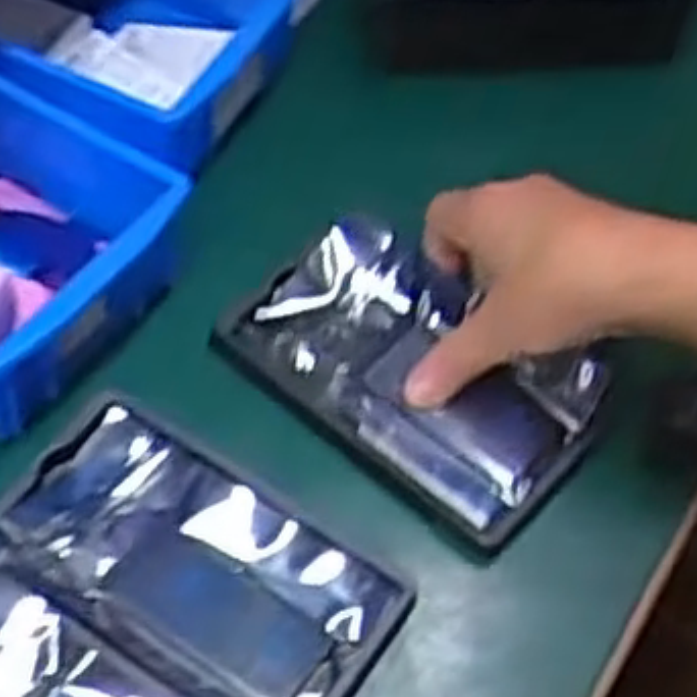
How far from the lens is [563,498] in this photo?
0.579 meters

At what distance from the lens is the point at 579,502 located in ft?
1.895

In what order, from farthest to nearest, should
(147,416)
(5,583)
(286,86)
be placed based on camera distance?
(286,86) > (147,416) > (5,583)

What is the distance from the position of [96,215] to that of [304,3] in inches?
8.16

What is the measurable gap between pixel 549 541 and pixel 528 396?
0.068 m

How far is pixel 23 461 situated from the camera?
0.580 metres

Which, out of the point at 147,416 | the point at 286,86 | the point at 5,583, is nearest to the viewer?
the point at 5,583

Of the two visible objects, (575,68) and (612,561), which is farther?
(575,68)

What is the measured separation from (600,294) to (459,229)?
81mm

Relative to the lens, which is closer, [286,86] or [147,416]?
[147,416]

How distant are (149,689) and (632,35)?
1.349 feet

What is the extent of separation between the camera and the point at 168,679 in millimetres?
517

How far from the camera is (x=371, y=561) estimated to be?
0.558 m

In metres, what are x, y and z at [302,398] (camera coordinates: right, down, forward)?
(-0.020, 0.022, 0.606)

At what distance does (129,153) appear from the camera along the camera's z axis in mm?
602

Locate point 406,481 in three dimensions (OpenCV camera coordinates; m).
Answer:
(0.024, 0.057, 0.583)

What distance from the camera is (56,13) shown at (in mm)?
720

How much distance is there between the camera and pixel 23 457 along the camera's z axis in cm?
58.0

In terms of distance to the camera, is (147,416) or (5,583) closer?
(5,583)

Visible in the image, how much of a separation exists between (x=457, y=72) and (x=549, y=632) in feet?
1.025

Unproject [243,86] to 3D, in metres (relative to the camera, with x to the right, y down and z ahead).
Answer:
(-0.050, -0.125, 0.656)

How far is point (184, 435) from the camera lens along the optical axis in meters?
0.580

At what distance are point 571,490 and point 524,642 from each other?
71 mm
